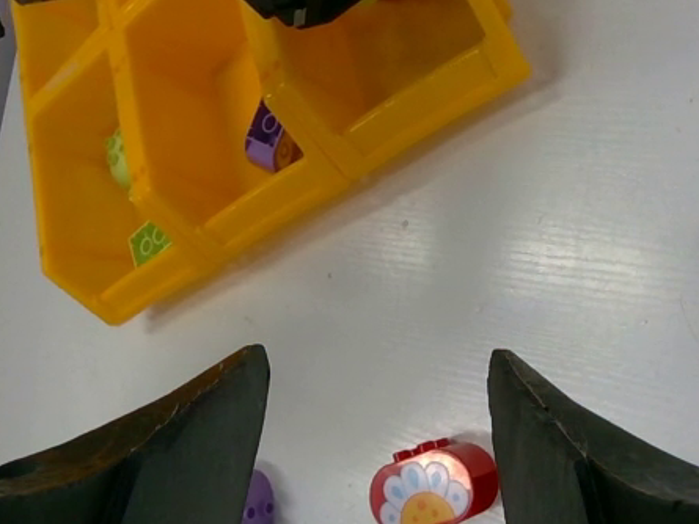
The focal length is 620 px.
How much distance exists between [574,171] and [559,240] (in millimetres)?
37

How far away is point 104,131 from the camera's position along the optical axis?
1.758ft

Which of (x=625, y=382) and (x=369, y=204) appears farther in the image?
(x=369, y=204)

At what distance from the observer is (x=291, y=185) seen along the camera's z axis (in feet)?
1.25

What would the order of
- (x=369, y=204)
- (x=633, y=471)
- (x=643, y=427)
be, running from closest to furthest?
(x=633, y=471), (x=643, y=427), (x=369, y=204)

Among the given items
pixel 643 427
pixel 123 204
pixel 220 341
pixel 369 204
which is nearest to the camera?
pixel 643 427

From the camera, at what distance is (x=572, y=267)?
1.017 ft

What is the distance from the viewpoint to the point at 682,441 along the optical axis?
0.877ft

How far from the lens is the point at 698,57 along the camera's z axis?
28.8cm

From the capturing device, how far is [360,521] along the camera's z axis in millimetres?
364

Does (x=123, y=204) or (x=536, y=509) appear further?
(x=123, y=204)

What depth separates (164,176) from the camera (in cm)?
41.1

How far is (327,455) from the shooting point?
0.39m

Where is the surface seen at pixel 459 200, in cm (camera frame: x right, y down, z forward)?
(6.4, -3.6, 35.5)

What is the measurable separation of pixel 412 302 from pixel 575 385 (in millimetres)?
107

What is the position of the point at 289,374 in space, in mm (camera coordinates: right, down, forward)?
(-39, 75, 413)

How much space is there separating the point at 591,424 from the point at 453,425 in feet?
0.83

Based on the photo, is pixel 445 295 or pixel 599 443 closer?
pixel 599 443

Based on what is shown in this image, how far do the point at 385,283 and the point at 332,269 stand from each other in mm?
43

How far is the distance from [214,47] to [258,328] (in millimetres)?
216

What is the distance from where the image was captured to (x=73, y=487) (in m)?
0.07

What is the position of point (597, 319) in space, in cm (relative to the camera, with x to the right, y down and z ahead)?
(12.4, 2.9, 29.9)

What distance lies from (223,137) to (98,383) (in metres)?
0.24
